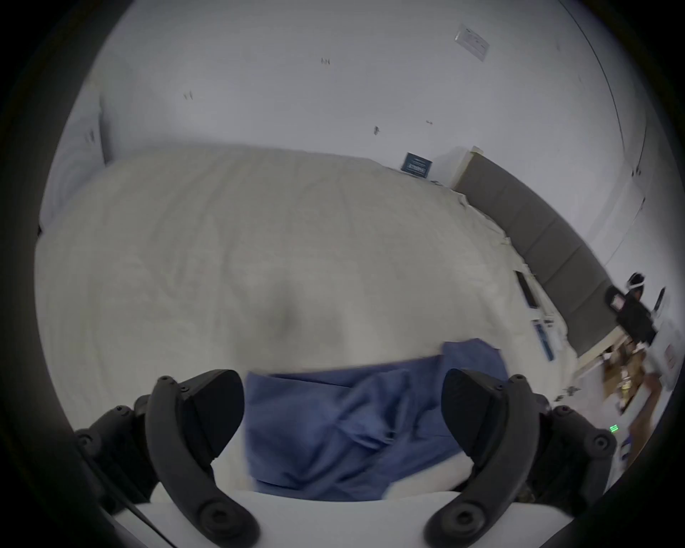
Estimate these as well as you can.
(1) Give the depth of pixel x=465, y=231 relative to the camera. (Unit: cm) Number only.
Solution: 66.2
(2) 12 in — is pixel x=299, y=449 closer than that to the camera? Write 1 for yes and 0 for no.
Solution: 1
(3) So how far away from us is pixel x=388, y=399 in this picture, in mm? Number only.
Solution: 233
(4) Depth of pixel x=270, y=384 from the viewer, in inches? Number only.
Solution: 8.5
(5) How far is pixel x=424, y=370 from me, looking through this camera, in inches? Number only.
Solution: 10.9
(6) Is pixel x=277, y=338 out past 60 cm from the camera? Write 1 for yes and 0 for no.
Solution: 0
